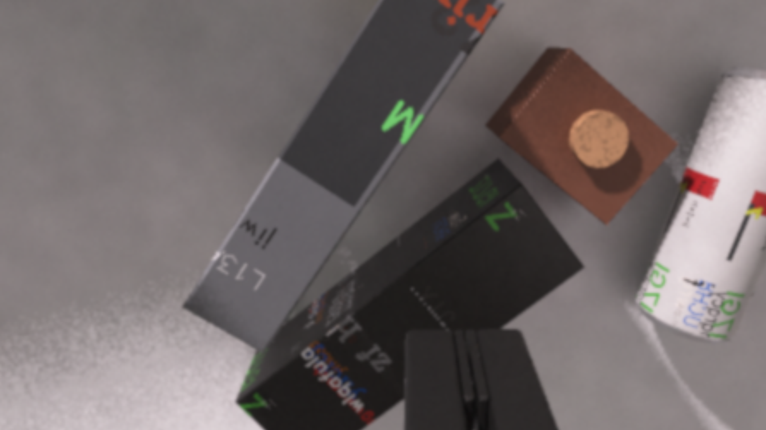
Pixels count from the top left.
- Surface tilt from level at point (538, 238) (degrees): 0 degrees
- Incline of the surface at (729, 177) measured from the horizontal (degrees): 43 degrees
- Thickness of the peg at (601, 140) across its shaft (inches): 1.0 in
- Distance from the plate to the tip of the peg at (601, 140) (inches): 0.3 in
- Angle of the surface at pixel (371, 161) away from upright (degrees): 90 degrees
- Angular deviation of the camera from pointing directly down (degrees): 15 degrees
